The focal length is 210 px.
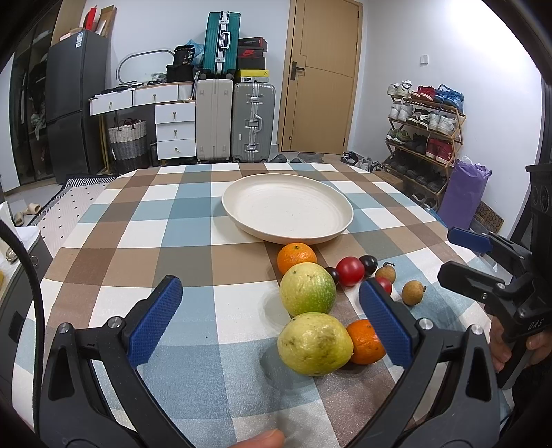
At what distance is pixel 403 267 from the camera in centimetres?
23.8

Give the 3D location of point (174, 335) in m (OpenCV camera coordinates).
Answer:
(-0.081, 0.101, 0.145)

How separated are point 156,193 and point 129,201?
5.6 cm

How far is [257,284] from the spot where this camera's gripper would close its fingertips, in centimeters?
8.6

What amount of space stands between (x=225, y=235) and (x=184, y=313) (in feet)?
0.41

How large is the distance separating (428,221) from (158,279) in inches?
18.85

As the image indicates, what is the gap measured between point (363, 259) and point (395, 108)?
69.04 inches

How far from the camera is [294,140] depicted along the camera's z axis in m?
2.33

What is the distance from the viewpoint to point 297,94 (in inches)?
80.50

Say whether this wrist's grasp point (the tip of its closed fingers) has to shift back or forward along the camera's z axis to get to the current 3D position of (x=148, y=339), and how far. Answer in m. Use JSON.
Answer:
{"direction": "back", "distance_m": 0.063}

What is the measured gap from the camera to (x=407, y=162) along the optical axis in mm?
1504

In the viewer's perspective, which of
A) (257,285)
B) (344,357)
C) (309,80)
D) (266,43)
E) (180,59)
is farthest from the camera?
(309,80)

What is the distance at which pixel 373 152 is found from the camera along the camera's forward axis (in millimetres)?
2103

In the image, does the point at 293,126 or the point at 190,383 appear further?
the point at 293,126

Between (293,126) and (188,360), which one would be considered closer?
(188,360)

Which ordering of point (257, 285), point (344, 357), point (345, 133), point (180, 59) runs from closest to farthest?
point (344, 357)
point (257, 285)
point (180, 59)
point (345, 133)

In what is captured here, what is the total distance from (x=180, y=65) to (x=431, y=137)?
79.63 inches

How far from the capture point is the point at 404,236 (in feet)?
0.99

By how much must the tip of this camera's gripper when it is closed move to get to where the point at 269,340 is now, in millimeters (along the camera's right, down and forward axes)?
(0, 69, 24)

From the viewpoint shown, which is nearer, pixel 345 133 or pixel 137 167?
pixel 137 167

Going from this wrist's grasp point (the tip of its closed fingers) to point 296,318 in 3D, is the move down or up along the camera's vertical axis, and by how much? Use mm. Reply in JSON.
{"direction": "down", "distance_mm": 37}

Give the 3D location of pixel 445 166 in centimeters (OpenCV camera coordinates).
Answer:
(122.0, -34.4, 106.4)

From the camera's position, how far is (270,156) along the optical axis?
6.892 feet

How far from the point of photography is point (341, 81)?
6.677 feet

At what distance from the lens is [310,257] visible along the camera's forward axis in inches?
7.99

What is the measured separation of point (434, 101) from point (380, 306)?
170.6cm

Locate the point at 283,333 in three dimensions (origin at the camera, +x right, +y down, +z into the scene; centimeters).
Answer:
(0.9, 8.0, 12.9)
